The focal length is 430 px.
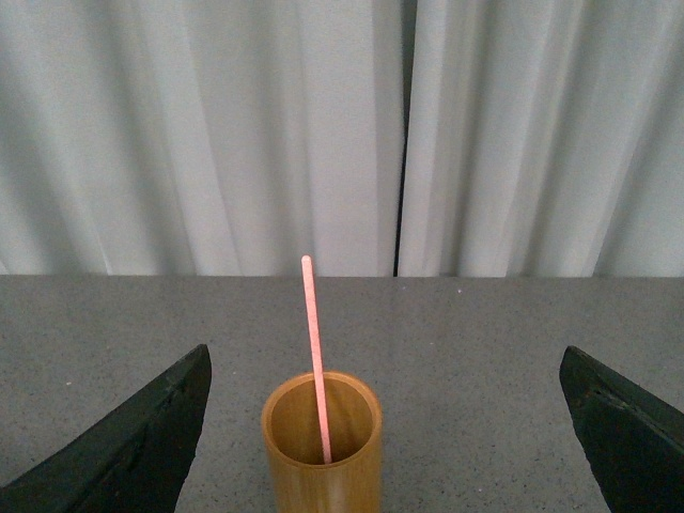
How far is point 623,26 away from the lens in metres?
0.501

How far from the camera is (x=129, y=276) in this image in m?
0.686

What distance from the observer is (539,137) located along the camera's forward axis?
571mm

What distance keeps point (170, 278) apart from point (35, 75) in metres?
0.323

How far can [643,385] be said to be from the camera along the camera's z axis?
1.542ft

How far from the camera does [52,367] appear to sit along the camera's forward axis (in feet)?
1.668

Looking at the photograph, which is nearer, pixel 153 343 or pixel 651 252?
pixel 153 343

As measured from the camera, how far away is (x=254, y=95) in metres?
0.554

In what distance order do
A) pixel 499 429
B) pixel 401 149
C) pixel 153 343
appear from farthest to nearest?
pixel 401 149 → pixel 153 343 → pixel 499 429

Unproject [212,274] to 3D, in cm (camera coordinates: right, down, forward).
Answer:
(-21.3, 2.0, 69.5)

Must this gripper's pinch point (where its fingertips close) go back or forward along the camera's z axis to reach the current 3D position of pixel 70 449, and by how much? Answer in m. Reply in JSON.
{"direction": "back", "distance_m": 0.034}

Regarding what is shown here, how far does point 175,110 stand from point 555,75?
1.601 feet

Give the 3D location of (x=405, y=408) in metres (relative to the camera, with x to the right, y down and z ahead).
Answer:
(0.066, 0.154, 0.446)

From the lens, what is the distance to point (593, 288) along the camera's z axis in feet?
2.094

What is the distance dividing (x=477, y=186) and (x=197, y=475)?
50.4 centimetres

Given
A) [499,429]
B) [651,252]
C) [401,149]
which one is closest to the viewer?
[499,429]

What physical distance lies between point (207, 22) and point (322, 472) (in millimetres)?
496

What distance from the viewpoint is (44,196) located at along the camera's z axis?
0.656m

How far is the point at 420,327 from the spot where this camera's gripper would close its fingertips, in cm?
47.6

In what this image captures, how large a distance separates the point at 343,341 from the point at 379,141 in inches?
10.46

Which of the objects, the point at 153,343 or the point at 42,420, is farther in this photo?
the point at 153,343

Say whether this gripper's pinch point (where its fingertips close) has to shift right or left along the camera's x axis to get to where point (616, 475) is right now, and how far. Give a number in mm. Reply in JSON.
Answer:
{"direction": "right", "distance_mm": 46}

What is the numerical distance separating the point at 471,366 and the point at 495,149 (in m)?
0.294

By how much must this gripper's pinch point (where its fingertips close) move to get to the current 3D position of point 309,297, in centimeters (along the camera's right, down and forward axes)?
(-3.1, 0.3, 20.0)

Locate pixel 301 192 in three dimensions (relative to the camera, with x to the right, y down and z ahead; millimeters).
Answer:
(-61, -103, 634)

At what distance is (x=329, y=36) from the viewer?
1.637 ft
